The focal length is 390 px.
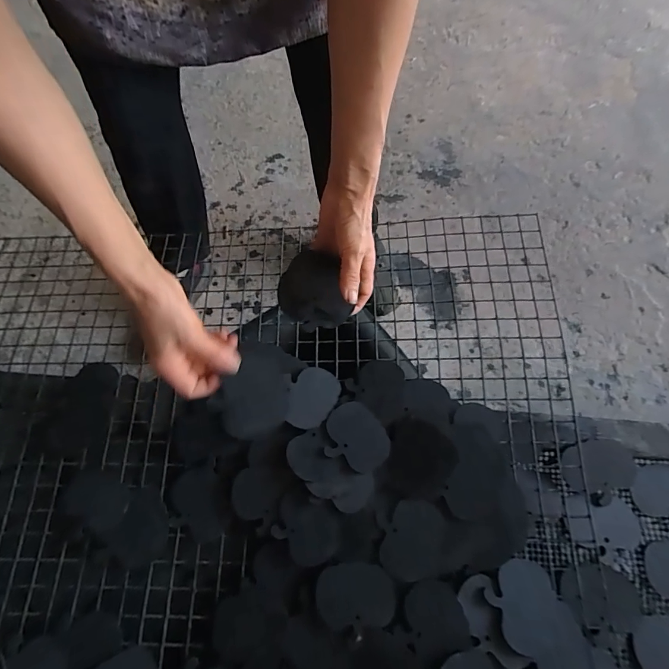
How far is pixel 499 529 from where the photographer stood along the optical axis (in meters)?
0.396

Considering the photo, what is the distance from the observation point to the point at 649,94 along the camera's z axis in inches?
39.78

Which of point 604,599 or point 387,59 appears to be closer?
point 387,59

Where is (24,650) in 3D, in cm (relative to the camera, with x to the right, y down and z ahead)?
(-31.4, 31.9, 39.5)

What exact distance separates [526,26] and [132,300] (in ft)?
4.610

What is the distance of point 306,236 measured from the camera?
896 mm

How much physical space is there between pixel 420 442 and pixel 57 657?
427 millimetres

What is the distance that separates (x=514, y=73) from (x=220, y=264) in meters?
0.949

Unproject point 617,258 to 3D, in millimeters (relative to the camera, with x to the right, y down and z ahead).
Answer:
(588, -158, 812)

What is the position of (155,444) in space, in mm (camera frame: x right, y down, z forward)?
(-217, 133, 473)

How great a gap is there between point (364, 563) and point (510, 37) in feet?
4.557

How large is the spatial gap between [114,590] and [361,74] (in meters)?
0.557

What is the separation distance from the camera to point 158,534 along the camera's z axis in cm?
43.7

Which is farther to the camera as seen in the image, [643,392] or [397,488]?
[643,392]

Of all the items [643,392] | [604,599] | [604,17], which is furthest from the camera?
[604,17]

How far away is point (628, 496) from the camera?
44.4cm

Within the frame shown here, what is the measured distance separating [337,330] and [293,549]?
0.256m

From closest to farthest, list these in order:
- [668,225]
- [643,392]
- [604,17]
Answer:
[643,392] < [668,225] < [604,17]

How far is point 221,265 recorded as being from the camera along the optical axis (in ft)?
2.851

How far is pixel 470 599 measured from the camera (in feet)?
1.269

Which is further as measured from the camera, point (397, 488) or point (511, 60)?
point (511, 60)

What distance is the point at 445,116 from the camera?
1025mm

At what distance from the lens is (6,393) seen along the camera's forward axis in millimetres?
500
